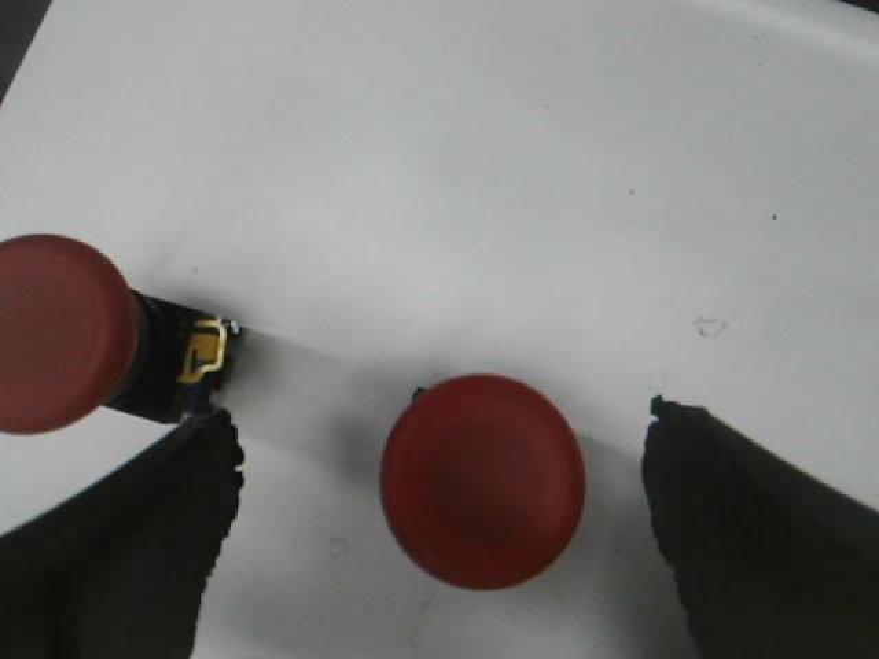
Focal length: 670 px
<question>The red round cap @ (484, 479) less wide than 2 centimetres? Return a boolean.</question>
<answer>False</answer>
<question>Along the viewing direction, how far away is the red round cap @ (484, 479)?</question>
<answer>Looks like 127 millimetres.</answer>
